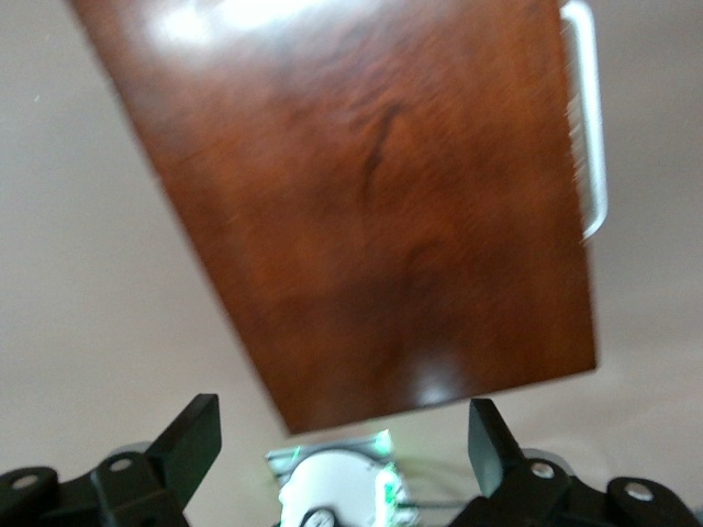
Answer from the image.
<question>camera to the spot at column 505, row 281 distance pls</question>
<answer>Approximately 0.295 meters</answer>
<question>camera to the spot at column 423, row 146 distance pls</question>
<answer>Approximately 0.257 meters</answer>
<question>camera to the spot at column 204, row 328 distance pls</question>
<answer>Approximately 0.571 meters</answer>
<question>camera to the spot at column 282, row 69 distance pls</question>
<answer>Approximately 0.241 meters</answer>
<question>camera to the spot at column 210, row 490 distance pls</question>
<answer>Approximately 0.704 meters</answer>
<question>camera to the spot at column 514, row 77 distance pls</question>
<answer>Approximately 0.240 meters</answer>
